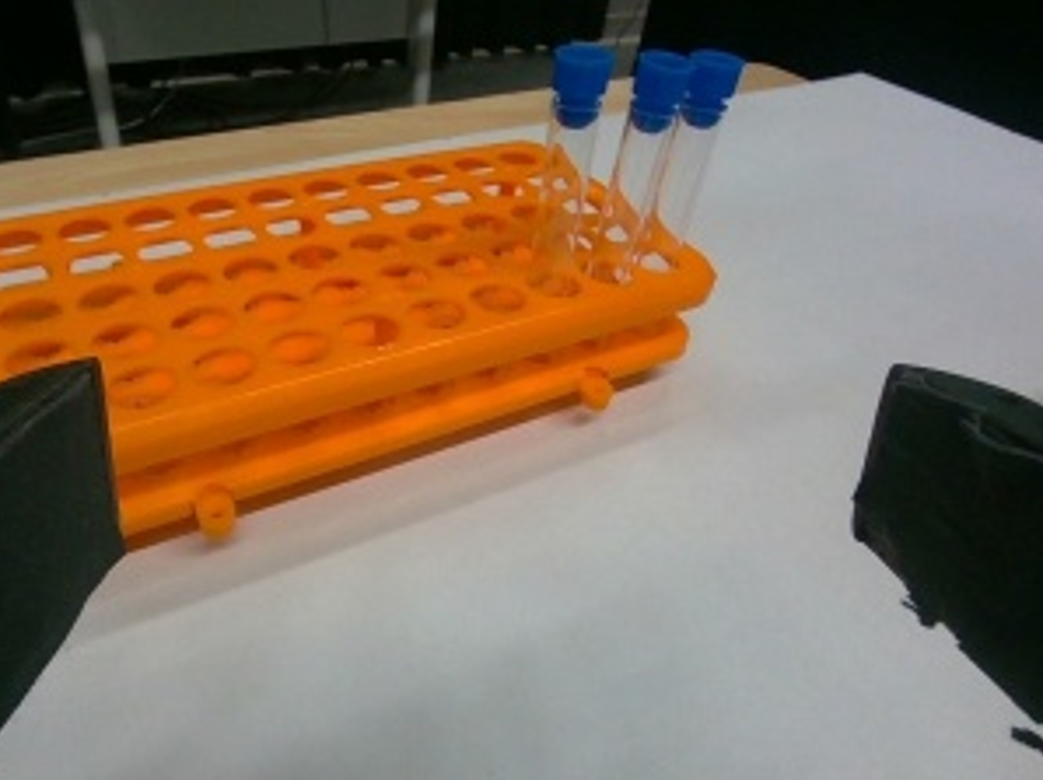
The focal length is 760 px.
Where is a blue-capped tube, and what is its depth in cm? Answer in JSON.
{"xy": [579, 57], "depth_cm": 21.1}
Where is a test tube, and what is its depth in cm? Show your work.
Position in the image: (715, 64)
Edges: (650, 263), (720, 50)
Size in the image = √((720 - 650)² + (263 - 50)²) = 224 px
Physical size ≈ 7.0 cm
Distance from the camera = focal length × physical size / size in the image = 760 × 7.0 / 224 = 23.8 cm
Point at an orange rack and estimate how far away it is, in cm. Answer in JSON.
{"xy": [313, 316], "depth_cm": 23.2}
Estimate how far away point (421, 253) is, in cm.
26.6
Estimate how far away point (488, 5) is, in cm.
235.5
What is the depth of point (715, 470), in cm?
26.1
